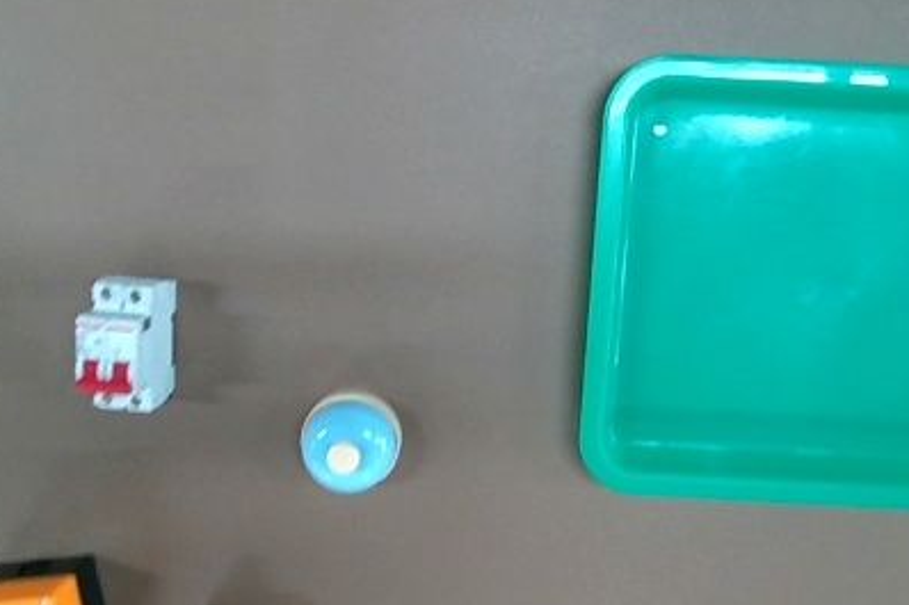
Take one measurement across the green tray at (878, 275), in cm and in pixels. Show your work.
Physical size ~ 26.5 cm
Edges: (872, 506), (894, 66)
Size in pixels = sqrt((894 - 872)**2 + (506 - 66)**2) = 441 px
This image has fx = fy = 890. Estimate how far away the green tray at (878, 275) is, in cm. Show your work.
Depth = focal length * physical size / size in pixels = 890 * 26.5 / 441 = 53.5 cm
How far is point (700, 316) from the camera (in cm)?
55.7
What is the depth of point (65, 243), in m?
0.559
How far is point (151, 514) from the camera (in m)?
0.598
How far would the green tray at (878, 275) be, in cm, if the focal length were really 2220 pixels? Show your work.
Depth = focal length * physical size / size in pixels = 2220 * 26.5 / 441 = 133.4 cm
